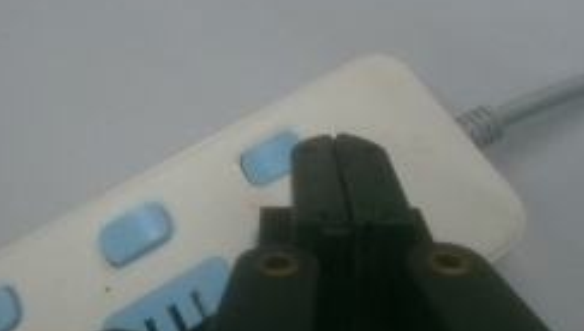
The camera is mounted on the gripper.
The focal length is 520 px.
Who is nearer to the camera, the spot at pixel <532, 202> or the spot at pixel <412, 147>? Answer in a sentence.
The spot at pixel <412, 147> sits closer.
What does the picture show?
A black gripper with its jaws together is over a white power strip with light blue buttons, lying on a plain grey surface.
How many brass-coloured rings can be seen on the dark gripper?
Two
Next, the distance between the power strip at <188, 253> and the spot at pixel <306, 58>. Answer in a sentence.
It comes to 0.094 m.
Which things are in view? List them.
Power strip, grey cord, black gripper
